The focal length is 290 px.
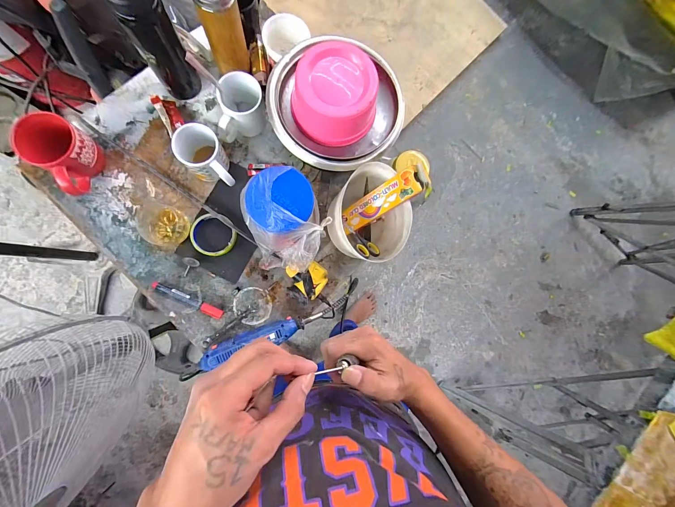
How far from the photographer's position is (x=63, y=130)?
48.7 cm

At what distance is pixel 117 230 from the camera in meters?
0.587

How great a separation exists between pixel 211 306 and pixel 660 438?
119.4cm

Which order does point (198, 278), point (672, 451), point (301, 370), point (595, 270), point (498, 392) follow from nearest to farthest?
point (301, 370), point (198, 278), point (672, 451), point (498, 392), point (595, 270)

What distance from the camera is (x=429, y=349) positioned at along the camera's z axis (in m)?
1.419

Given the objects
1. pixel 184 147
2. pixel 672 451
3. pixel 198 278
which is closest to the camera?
pixel 184 147

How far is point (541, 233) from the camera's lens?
5.205 feet

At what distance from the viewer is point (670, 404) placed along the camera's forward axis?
0.780 meters

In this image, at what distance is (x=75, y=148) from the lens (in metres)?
0.507

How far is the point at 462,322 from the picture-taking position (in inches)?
57.73

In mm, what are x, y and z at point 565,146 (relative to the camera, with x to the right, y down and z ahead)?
(1304, -610, 1668)

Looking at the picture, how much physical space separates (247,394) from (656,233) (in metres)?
2.256

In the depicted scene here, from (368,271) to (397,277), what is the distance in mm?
158

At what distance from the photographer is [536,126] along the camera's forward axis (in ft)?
5.431

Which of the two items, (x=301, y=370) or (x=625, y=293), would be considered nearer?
(x=301, y=370)

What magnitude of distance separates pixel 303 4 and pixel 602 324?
91.42 inches

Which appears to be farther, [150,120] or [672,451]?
[672,451]

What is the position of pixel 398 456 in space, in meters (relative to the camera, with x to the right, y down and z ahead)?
(0.062, 0.209, 0.300)

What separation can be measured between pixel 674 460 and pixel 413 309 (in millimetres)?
880

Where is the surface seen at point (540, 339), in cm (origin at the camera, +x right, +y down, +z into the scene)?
(105.7, 44.9, 151.9)

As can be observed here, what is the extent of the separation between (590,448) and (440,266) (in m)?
0.829

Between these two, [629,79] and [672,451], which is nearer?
[672,451]

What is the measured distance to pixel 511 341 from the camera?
1503 millimetres
